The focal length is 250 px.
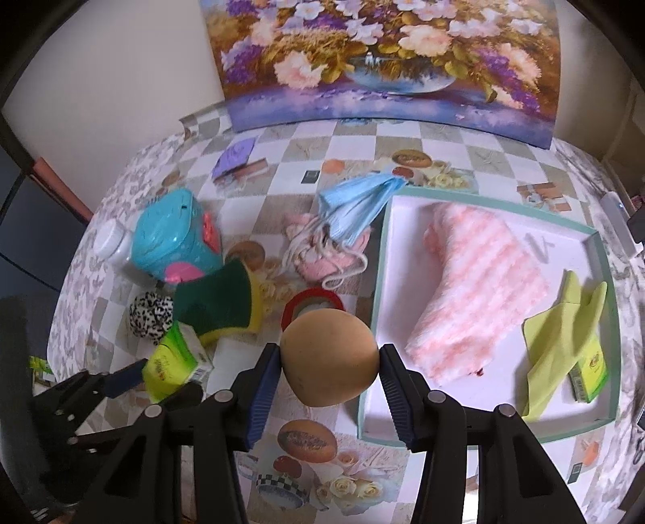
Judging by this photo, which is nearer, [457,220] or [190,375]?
[190,375]

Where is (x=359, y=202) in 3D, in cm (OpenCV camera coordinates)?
(2.7, -6.9, 20.0)

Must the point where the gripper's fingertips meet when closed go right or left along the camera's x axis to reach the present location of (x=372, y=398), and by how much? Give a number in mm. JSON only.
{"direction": "right", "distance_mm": 36}

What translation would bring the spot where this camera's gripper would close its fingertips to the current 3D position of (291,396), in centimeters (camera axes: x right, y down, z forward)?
(-3.2, 6.2, 7.0)

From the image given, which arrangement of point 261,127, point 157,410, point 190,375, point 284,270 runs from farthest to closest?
point 261,127
point 284,270
point 190,375
point 157,410

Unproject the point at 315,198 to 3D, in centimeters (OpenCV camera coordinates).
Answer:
(-1.3, -10.1, 28.1)

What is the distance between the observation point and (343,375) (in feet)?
0.341

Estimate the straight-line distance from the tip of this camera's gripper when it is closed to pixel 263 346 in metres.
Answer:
0.114

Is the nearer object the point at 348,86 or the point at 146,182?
the point at 348,86

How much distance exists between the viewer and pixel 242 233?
11.12 inches

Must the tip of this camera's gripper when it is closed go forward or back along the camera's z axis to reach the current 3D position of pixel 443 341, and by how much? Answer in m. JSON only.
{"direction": "forward", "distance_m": 0.027}

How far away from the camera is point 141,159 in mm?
492

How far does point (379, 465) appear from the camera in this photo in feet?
0.533

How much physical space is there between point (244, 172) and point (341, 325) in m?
0.316

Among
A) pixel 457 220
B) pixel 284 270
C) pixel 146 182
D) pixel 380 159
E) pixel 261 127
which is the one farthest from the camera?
pixel 146 182

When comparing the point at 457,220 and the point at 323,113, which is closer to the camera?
the point at 457,220

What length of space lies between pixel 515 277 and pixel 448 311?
0.089 metres

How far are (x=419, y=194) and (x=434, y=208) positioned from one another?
0.023 m

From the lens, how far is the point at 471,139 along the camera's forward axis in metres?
0.281

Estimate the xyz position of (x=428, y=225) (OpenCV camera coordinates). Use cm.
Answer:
(10.3, -6.0, 23.2)

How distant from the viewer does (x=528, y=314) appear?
0.588 ft

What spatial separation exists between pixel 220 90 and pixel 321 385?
603 mm

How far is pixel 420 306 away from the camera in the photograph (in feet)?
0.678

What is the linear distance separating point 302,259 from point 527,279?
21.3 centimetres

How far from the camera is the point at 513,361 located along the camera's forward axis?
168 millimetres

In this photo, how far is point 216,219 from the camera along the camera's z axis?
303mm

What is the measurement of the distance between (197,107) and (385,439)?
710 mm
